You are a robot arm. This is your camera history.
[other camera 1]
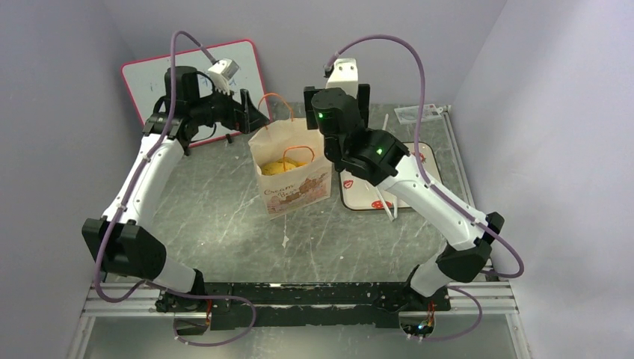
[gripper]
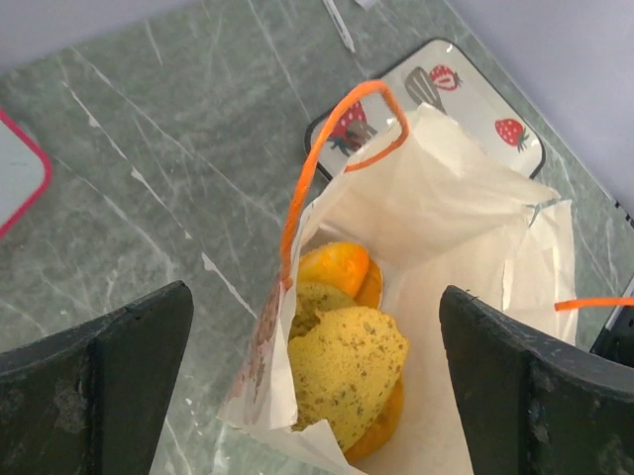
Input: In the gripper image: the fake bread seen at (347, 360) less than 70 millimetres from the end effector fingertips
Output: No.
